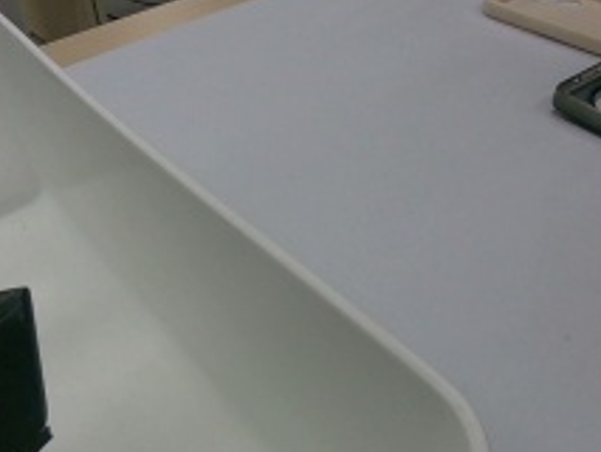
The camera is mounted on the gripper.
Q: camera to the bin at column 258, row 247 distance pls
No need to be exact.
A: 14 centimetres
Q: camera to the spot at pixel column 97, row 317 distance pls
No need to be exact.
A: 25 centimetres
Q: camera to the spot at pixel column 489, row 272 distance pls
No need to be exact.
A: 27 centimetres
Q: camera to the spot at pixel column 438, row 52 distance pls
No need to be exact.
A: 43 centimetres
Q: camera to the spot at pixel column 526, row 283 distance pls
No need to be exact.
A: 26 centimetres
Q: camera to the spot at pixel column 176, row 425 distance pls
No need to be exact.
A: 21 centimetres
